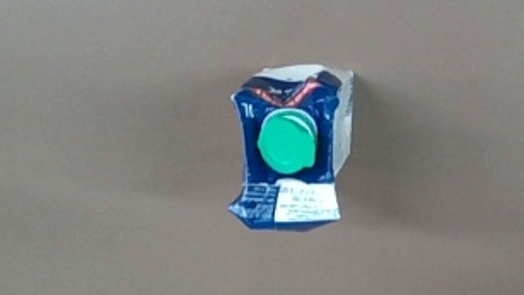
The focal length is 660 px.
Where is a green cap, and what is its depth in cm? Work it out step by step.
Location: (287, 135)
Edges: (287, 109), (287, 174)
Span in pixels = 174 - 109 = 65 px
True span ≈ 3.4 cm
Depth = focal length * true span / span in pixels = 660 * 3.4 / 65 = 34.5 cm
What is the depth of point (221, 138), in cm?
55.0
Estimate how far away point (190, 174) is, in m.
0.556
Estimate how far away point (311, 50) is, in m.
0.536
